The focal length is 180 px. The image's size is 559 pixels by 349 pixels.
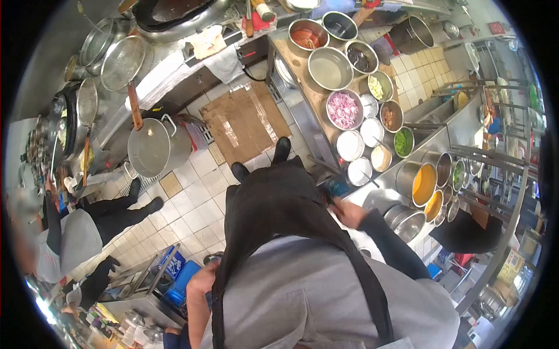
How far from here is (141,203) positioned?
1.379 metres

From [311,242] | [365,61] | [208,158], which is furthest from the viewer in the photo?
[208,158]

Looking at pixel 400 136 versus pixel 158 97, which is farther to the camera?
pixel 400 136

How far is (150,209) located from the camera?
1.414 meters

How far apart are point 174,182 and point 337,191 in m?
1.329

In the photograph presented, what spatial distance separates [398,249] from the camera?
0.343 meters

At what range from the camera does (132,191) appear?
1.343m

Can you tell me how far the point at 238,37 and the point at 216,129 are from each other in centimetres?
88.6

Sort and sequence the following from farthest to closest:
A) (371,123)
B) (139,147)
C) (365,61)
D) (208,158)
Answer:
(208,158) → (139,147) → (371,123) → (365,61)

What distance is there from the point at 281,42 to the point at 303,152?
3.091 ft

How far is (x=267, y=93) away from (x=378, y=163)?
1.018m

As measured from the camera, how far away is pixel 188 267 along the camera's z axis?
146.9cm

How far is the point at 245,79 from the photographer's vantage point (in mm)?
1267

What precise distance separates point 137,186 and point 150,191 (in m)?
0.183

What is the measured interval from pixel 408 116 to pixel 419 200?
108.6cm

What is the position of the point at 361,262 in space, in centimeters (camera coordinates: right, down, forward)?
(12.2, 13.1, 22.2)

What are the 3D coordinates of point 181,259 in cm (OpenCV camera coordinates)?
(-101.2, 87.4, 149.7)

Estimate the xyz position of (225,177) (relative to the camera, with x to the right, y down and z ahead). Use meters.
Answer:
(-0.450, 0.024, 1.442)

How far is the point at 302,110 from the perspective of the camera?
1230 mm

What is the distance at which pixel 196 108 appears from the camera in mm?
1269

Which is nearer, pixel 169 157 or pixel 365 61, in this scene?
pixel 365 61

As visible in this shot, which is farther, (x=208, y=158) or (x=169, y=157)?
(x=208, y=158)

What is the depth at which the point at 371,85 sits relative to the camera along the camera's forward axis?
649mm
